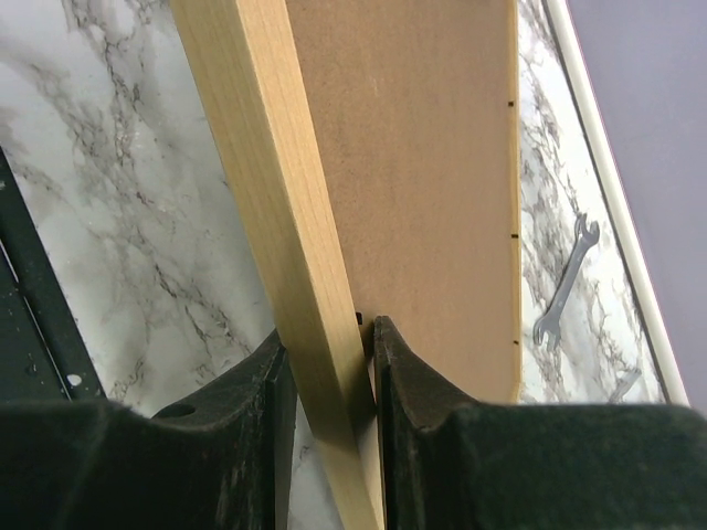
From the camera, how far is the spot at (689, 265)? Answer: The distance from the camera to the spot at (689, 265) is 63.1 centimeters.
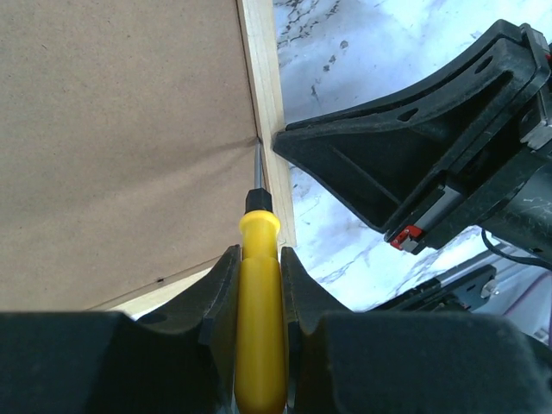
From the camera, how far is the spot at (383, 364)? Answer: The distance from the camera to the spot at (383, 364) is 3.1 centimeters.
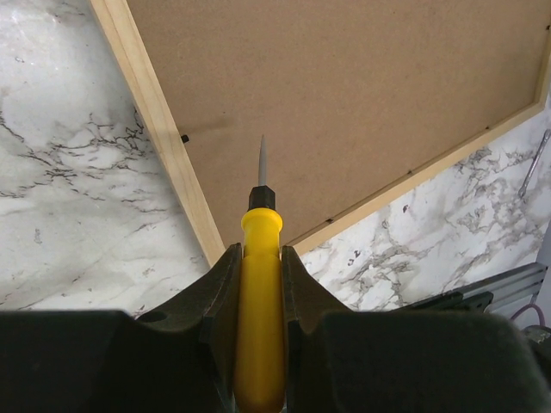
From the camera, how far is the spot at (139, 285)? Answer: The distance from the camera to the spot at (139, 285) is 24.2 centimeters.
